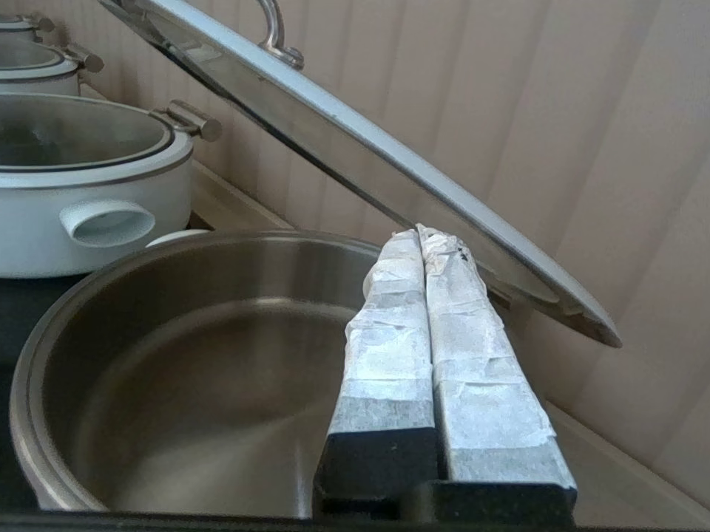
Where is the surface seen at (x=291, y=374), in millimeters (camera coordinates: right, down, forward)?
(-54, 95, 417)

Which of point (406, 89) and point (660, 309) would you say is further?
point (406, 89)

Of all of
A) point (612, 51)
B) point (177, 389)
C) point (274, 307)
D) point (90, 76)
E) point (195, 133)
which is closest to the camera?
point (612, 51)

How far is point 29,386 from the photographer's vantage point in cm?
26.2

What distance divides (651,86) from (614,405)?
0.254 m

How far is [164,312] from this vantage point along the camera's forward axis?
41.0 cm

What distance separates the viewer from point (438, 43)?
0.443 m

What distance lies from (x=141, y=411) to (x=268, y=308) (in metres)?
0.142

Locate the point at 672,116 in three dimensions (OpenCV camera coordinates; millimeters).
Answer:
(222, -105, 318)

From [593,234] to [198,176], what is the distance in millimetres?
624

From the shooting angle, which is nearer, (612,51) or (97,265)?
(612,51)

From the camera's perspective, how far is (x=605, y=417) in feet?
1.298

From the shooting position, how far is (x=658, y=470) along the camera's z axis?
37.0 cm

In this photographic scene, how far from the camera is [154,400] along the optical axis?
37.8 cm

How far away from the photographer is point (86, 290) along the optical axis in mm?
339

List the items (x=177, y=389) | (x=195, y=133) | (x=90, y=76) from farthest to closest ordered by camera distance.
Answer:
(x=90, y=76), (x=195, y=133), (x=177, y=389)

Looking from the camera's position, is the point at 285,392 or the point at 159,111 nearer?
the point at 285,392

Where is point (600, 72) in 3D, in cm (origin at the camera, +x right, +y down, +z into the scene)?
(18.5, -14.6, 34.6)

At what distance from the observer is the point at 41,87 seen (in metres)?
0.797

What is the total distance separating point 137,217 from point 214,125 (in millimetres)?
219

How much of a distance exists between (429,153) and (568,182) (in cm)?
14.8

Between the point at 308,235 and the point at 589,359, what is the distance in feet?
0.909

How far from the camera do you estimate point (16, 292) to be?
489 millimetres
